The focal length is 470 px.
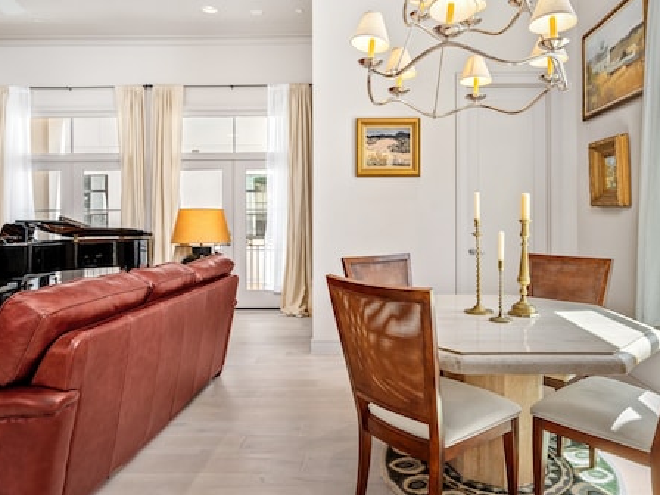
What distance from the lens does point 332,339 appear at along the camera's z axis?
4.22 metres

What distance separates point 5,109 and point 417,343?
6679mm

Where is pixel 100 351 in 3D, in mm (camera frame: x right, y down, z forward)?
(-821, 374, 1833)

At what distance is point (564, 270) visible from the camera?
2.67m

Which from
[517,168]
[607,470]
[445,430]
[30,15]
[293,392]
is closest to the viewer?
[445,430]

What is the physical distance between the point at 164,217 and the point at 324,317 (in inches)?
112

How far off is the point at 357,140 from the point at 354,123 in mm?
159

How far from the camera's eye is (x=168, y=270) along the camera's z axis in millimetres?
2627

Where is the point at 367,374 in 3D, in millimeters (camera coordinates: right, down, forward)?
(139, 456, 1713)

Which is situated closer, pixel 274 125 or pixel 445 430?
pixel 445 430

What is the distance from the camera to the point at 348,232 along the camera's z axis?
4.20 metres

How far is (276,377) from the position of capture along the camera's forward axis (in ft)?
11.9

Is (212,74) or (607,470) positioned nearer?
(607,470)

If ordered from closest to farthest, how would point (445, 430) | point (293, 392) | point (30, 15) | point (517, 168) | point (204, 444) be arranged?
1. point (445, 430)
2. point (204, 444)
3. point (293, 392)
4. point (517, 168)
5. point (30, 15)

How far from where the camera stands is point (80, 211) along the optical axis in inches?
250

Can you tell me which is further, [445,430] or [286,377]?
[286,377]

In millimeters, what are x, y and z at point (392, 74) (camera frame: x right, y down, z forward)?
(303, -829, 2226)

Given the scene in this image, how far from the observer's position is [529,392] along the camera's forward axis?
2.02m

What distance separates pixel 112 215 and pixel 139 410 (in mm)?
4575

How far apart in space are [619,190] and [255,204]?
14.3ft

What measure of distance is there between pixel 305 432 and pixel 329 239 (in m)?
1.88

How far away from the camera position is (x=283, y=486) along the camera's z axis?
2149mm

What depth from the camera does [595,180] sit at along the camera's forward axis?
3441 millimetres
